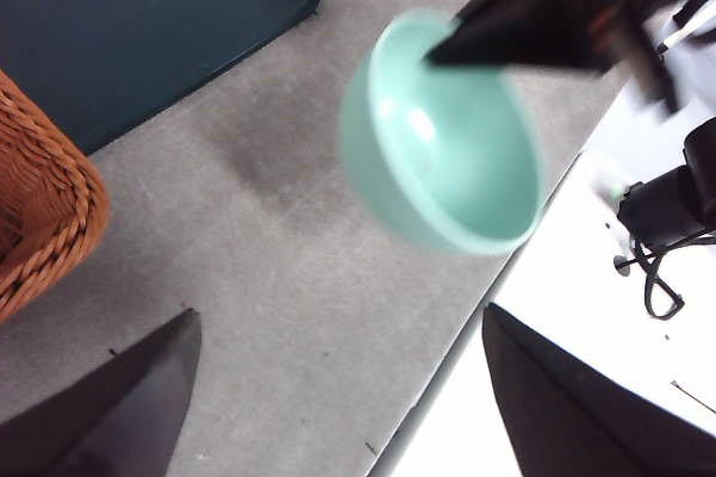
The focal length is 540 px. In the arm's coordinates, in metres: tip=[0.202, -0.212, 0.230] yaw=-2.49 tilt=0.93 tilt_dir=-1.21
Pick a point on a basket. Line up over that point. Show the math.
Basket: pixel (31, 203)
Going straight down, the gripper lands at: (206, 427)
Error right in the picture ≈ -0.105 m
Error up in the picture ≈ 0.095 m
Picture right, in the arm's axes = (cos(yaw), sin(yaw)) = (cos(-2.49), sin(-2.49)) = (-0.795, -0.606)
Picture up, in the arm's axes = (-sin(yaw), cos(yaw)) = (0.606, -0.795)
Move = error right × picture right + error up × picture up = -0.105 × (-0.795, -0.606) + 0.095 × (0.606, -0.795) = (0.141, -0.012) m
Target = tip + move = (0.202, -0.212) + (0.141, -0.012) = (0.343, -0.224) m
Distance to move = √(0.141² + (-0.012)²) = 0.142 m
Lined up before moving (within 0.02 m)? 0.142 ≥ 0.02, so no
